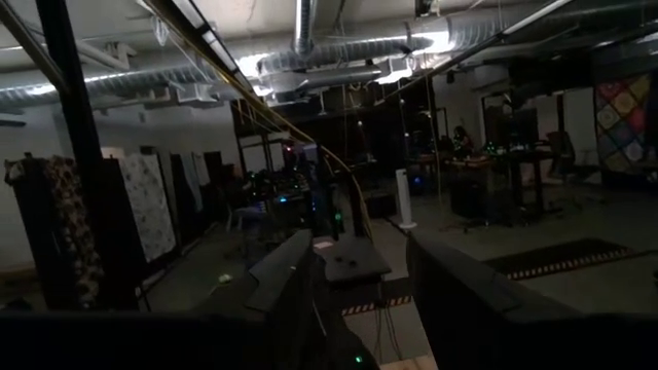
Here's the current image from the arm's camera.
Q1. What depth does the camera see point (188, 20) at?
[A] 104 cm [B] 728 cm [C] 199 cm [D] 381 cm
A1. C

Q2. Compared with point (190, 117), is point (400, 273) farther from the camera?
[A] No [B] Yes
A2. A

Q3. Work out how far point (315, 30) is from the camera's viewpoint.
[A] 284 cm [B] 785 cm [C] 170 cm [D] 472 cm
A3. D

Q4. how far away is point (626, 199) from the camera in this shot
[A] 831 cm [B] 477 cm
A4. B

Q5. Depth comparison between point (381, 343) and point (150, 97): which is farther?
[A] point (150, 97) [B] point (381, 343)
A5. A

